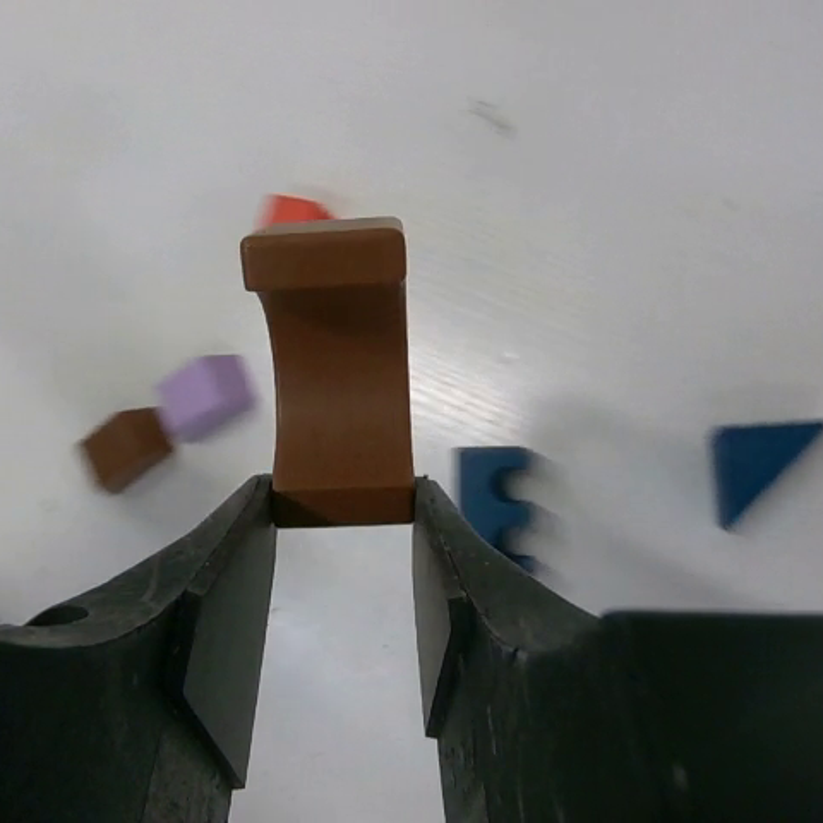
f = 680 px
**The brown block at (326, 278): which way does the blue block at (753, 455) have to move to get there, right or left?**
left

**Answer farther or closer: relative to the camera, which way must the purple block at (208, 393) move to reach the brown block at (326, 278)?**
closer

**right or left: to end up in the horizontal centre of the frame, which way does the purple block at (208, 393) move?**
right

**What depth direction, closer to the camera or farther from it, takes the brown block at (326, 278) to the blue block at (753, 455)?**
farther

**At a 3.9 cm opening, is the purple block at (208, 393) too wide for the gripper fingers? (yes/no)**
yes

